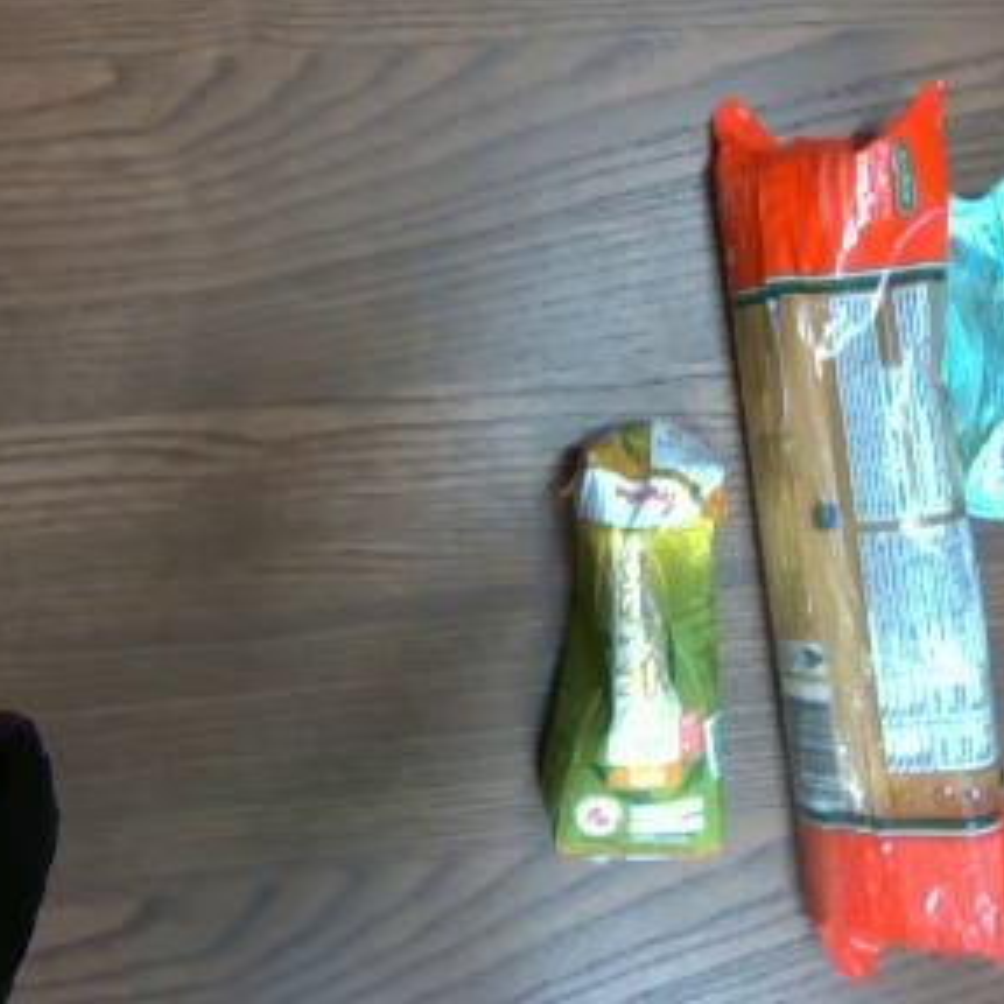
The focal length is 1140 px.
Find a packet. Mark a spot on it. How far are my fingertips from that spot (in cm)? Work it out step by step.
Where the fingertips would meet: at (619, 780), depth ≈ 9.5 cm
Packet: at (830, 204), depth ≈ 37.2 cm
Forward = object depth - fingertip depth = 37.2 - 9.5 = 27.7 cm
Right of the fingertips ≈ 6.6 cm
Down from the fingertips ≈ -9.1 cm
Straight-line distance = √(forward² + right² + down²) = √(27.7² + 6.6² + (-9.1)²) = 29.9 cm
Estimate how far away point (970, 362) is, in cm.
40.2
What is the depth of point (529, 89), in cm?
40.8
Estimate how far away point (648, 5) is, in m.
0.415
